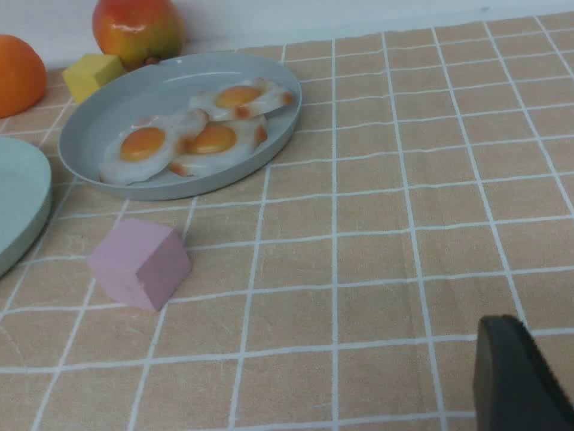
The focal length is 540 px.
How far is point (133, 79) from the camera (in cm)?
47.0
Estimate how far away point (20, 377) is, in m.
0.28
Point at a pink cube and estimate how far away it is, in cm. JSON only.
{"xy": [137, 259], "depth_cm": 28.5}
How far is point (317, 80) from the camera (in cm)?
47.1
